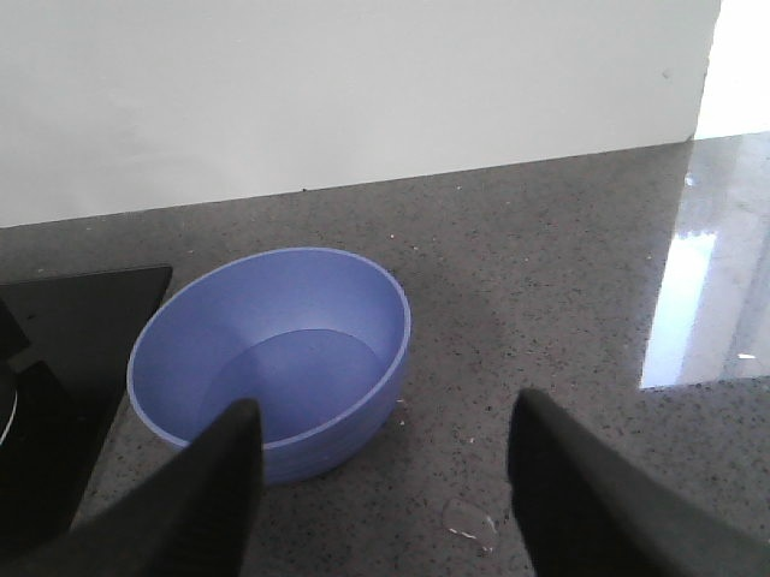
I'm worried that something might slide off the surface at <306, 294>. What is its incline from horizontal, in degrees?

78 deg

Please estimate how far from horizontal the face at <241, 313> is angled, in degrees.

73 deg

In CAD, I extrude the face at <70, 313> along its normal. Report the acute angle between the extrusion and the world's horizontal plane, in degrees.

89 deg

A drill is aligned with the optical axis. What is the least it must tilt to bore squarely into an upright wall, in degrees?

40 deg

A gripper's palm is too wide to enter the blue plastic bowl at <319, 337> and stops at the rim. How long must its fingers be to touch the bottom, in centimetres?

6.4 centimetres

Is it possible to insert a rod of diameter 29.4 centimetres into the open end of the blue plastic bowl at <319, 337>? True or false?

false

